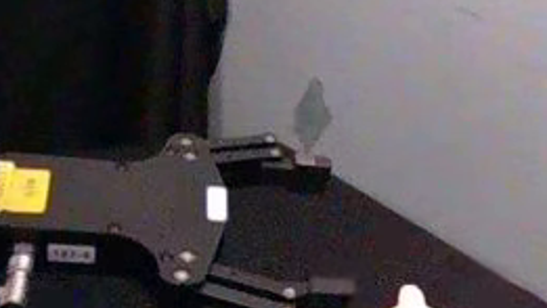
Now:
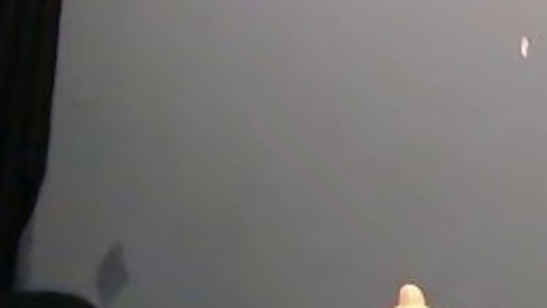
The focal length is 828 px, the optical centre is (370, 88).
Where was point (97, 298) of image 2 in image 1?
[298, 139]
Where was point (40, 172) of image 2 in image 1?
[224, 15]
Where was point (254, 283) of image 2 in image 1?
[484, 105]
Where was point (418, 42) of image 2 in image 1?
out of view
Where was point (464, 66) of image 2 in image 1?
out of view
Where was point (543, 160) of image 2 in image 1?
out of view
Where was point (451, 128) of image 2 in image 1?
out of view
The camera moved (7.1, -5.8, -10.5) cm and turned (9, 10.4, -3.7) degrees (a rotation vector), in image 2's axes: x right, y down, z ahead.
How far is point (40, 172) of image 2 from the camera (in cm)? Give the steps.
Match in image 1: (224, 15)
Lens distortion: small
Without the rotation = (224, 15) rotated by (-9, -10.4, 3.7) degrees = (64, 130)
Parallax in y = 130 - 172 = -42 px
Pixels from centre = 130 - 88 = 42 px
Depth = (focal length × move down - pixels from centre × move ahead) / parallax = (828 × (-5.8) - 42 × (-10.5)) / (-42) = (-4802.4 - (-441)) / (-42) = -4361.4 / (-42) = 103.8 cm
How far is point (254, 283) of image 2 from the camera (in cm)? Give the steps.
Match in image 1: (484, 105)
Lens distortion: small
Without the rotation = (484, 105) rotated by (-9, -10.4, 3.7) degrees = (328, 239)
Parallax in x = 328 - 254 = 74 px
Pixels from centre = 328 - 370 = -42 px
Depth = (focal length × move right - pixels from centre × move ahead) / parallax = (828 × 7.1 - (-42) × (-10.5)) / 74 = (5878.8 - 441) / 74 = 5437.8 / 74 = 73.5 cm
